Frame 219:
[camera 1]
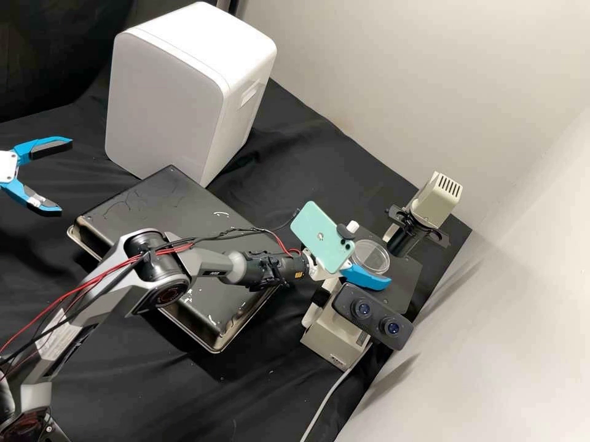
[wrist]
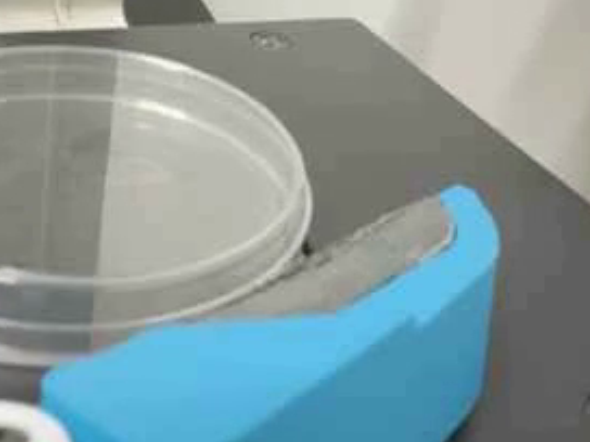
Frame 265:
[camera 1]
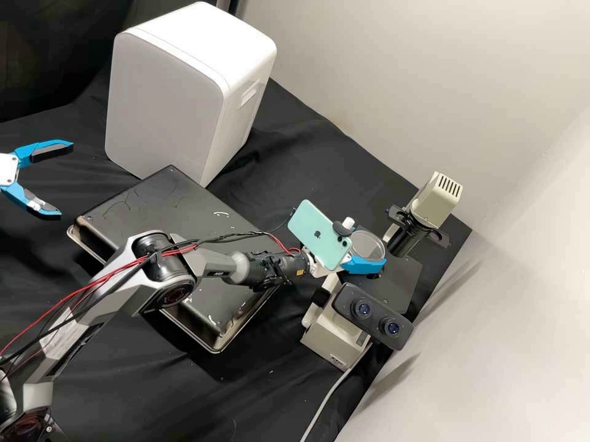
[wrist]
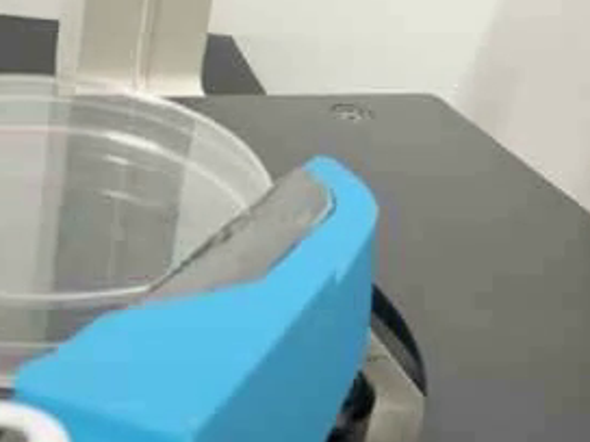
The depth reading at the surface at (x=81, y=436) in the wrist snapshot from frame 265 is 7.6 cm.
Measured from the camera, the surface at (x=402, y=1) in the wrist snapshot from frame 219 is 40.2 cm away.
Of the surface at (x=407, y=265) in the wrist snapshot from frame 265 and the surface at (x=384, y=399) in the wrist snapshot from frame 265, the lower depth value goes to the surface at (x=384, y=399) in the wrist snapshot from frame 265.
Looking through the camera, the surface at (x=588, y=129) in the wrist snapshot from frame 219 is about 29.7 cm away.
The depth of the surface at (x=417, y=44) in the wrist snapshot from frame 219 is 39.2 cm.
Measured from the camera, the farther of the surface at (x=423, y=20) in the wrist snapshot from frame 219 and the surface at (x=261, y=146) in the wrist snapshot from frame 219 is the surface at (x=423, y=20) in the wrist snapshot from frame 219.
